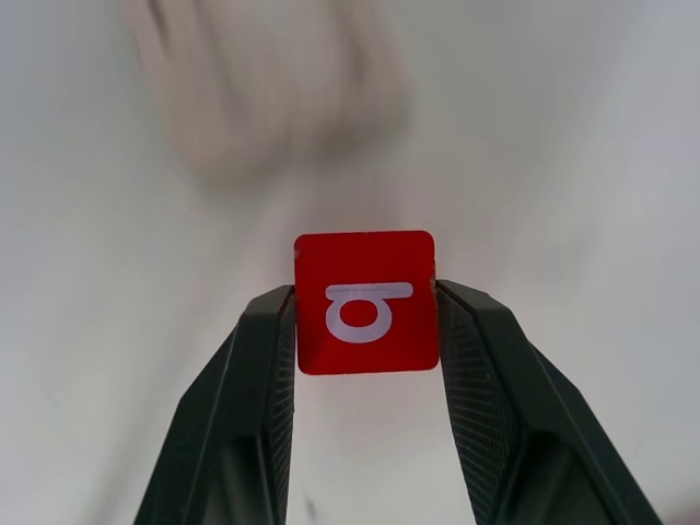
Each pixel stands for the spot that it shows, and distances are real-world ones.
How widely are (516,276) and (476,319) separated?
0.06 m

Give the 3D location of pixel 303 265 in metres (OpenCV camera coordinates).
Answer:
(-0.009, 0.001, 0.098)

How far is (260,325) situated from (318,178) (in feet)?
0.20

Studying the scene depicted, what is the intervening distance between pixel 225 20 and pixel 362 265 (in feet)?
0.26

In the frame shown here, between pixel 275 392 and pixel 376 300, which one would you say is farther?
pixel 376 300

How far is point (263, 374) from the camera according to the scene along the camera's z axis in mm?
65

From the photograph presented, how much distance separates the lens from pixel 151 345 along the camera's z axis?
0.13m

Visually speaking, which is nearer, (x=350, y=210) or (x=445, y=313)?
(x=445, y=313)

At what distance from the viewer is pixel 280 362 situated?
0.230ft

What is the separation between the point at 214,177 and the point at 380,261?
56 millimetres

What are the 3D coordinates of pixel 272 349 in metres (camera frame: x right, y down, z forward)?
(-0.011, 0.014, 0.069)

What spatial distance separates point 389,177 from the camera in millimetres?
127

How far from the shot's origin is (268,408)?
6.1 centimetres

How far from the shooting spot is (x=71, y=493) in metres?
0.13

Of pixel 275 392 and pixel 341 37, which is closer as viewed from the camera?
pixel 275 392

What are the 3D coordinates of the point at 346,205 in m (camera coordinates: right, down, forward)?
(0.001, -0.017, 0.126)

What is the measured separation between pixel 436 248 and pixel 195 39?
0.09 meters

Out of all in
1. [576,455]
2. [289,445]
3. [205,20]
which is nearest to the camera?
[576,455]

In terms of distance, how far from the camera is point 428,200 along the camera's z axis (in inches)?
5.08

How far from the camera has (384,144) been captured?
12.6cm

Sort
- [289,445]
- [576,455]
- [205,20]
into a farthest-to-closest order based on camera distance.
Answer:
[205,20] → [289,445] → [576,455]

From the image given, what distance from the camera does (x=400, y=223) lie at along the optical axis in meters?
0.13

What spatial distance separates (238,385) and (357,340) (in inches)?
1.46
